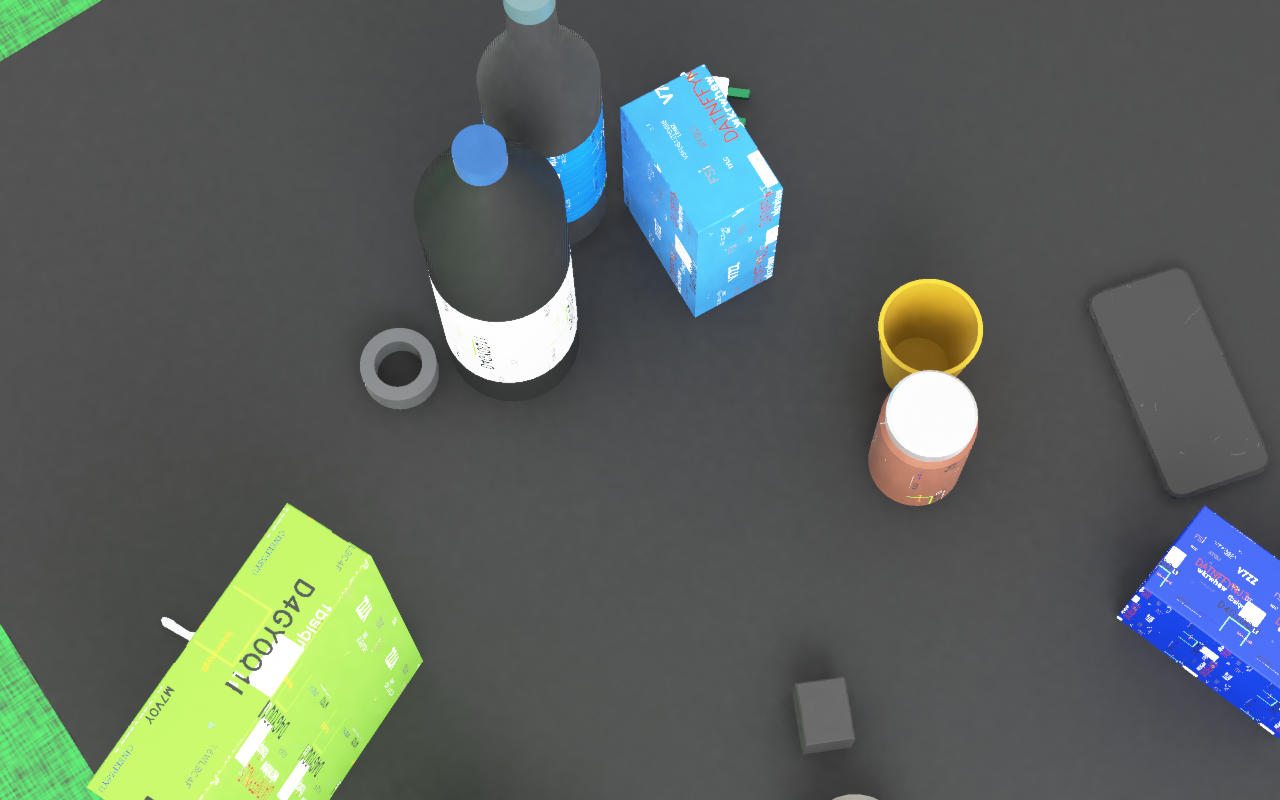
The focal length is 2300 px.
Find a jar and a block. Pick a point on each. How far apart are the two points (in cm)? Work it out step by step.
Jar: pixel (923, 437), depth ≈ 141.3 cm
Block: pixel (823, 715), depth ≈ 143.7 cm
Offset across the image ≈ 18.4 cm
Depth offset = 143.7 - 141.3 = 2.4 cm
Total distance = sqrt(offset across the image^2 + depth offset^2) = sqrt(18.4^2 + 2.4^2) = 18.6 cm
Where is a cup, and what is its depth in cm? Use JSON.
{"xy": [928, 330], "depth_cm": 153.6}
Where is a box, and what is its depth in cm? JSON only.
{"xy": [700, 189], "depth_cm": 142.2}
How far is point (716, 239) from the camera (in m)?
1.44
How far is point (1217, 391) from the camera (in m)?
1.53
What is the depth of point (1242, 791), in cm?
145.5
